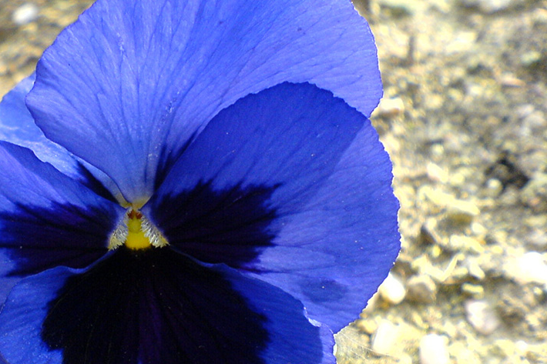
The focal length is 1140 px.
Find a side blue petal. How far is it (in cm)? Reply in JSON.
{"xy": [196, 55], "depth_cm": 12.8}
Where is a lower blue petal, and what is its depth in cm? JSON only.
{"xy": [172, 357], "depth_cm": 13.6}
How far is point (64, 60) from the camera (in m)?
0.127
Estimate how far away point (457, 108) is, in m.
0.233
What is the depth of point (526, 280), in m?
0.197
